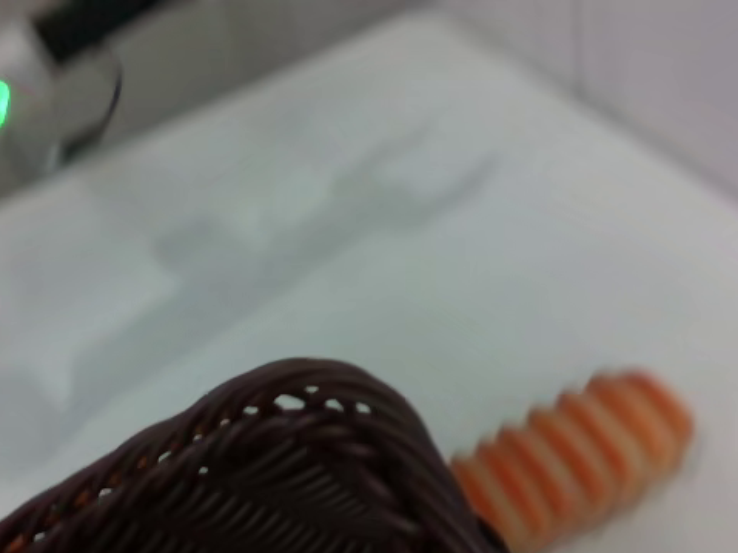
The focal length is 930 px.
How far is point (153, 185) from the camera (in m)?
0.732
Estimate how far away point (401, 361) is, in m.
0.560
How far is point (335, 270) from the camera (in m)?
0.625
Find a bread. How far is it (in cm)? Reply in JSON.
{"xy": [572, 444], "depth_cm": 43.7}
